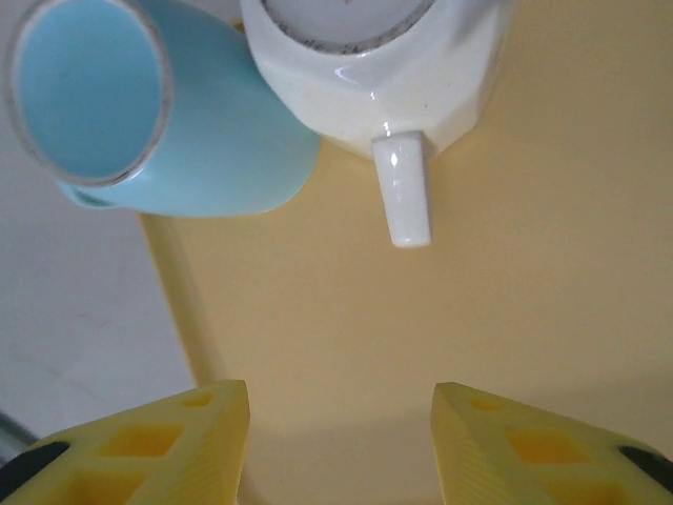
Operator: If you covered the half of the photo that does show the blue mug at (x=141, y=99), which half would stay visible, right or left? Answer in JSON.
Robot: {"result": "right"}
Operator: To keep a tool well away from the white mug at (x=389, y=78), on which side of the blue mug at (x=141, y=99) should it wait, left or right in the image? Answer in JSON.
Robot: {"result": "left"}
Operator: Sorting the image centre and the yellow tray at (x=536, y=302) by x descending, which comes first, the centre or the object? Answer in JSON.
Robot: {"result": "the object"}
